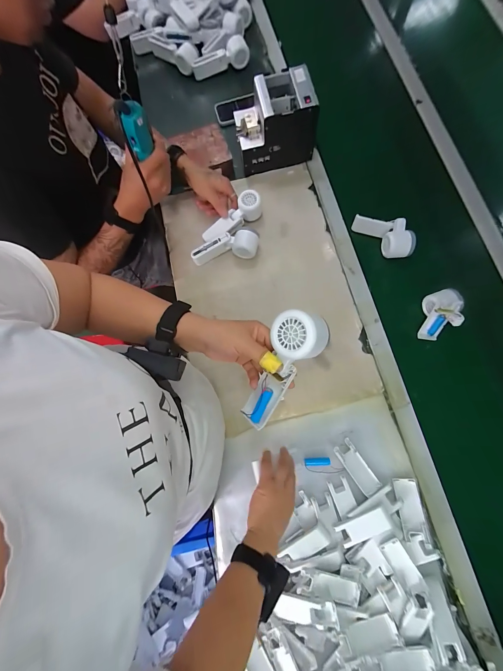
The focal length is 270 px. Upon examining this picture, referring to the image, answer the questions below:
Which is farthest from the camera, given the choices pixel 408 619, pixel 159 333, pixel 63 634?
pixel 408 619

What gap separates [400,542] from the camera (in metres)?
0.467

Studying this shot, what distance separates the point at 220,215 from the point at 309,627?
821mm

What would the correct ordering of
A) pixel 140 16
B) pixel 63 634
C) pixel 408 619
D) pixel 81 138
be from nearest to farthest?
pixel 63 634
pixel 408 619
pixel 81 138
pixel 140 16

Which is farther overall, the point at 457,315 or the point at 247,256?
the point at 247,256

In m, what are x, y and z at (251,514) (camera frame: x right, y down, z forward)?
(0.000, 0.291, 0.436)

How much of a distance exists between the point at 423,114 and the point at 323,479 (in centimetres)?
95.1

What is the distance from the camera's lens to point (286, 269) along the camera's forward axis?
25.54 inches

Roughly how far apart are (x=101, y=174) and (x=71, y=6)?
0.630 m

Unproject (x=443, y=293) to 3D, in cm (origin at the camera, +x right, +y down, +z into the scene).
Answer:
(39.6, -8.7, 55.3)

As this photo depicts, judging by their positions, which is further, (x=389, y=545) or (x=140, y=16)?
(x=140, y=16)

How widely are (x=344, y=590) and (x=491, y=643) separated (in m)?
0.244

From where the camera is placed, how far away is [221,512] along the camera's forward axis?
20.53 inches

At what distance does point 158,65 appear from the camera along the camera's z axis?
78.1 cm

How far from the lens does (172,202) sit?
2.310 ft

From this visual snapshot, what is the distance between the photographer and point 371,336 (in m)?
0.592

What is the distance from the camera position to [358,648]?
419 millimetres

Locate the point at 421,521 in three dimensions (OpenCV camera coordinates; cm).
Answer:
(29.9, 32.6, 47.0)

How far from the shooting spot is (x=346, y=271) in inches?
24.76

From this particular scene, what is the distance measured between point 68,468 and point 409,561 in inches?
21.93

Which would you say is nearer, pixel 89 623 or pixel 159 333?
pixel 89 623

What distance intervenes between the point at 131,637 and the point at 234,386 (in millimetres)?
397

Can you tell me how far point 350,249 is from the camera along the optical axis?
640 millimetres
